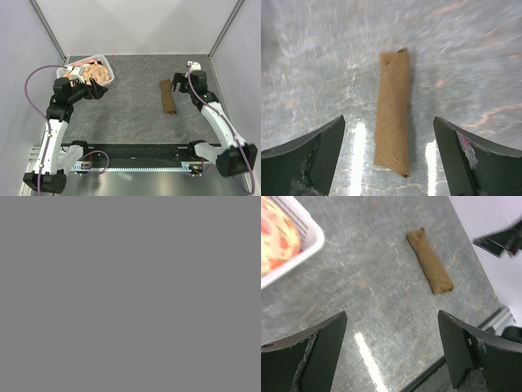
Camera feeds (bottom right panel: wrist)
In the direction the gripper is pointing, how far off is the white basket @ <312, 239>? Use mm. Number only.
=> 215
Need the left-right offset of the white basket @ <312, 239> wrt the fingertips. Use mm. Number only. Use signs: + is right.
=> -166
